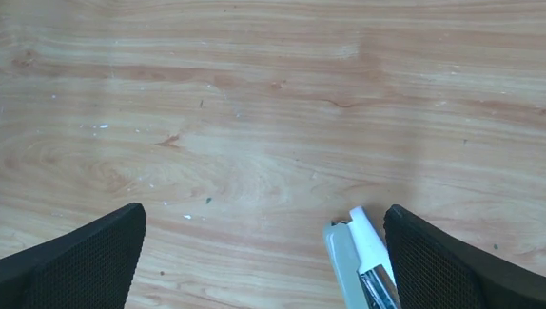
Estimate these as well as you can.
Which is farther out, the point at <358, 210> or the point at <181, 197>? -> point at <181, 197>
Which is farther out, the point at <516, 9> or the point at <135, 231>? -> point at <516, 9>
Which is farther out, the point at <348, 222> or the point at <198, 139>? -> point at <198, 139>
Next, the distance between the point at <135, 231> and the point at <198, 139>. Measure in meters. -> 0.238
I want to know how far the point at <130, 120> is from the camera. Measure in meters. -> 0.394
